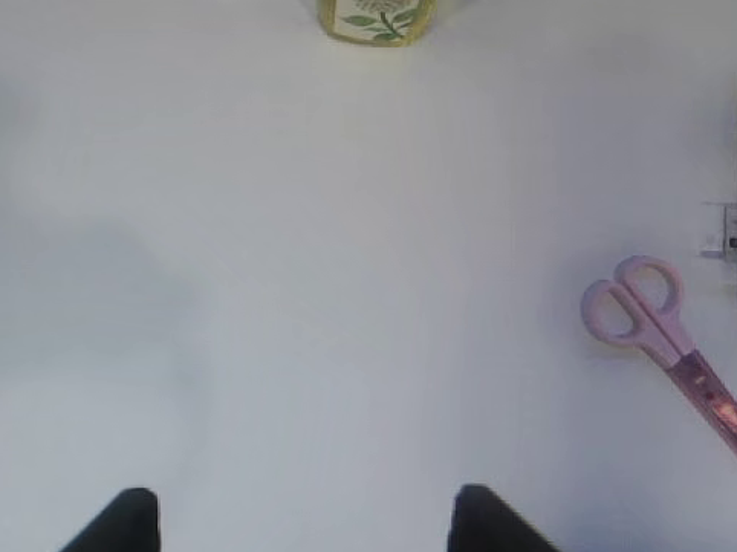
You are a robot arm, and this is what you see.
### Using the usual image convention with the origin at the top-left corner, which has a greater row index: the bottle at <384, 22> or the pink scissors?
The pink scissors.

### Splitting the photo into two halves along a vertical line through the gripper, is the bottle at <384, 22> found in the left or right part?
Right.

### Scanning the image column by column from left to right, which do you reach first, the pink scissors or the bottle at <384, 22>?
The bottle.

### Sliding the camera sideways to centre the pink scissors, which way should it move, left or right?
Right.

### If a level laser beam moves upward across the image from its bottom, which of the bottle at <384, 22> or the pink scissors does it cross first?
The pink scissors.

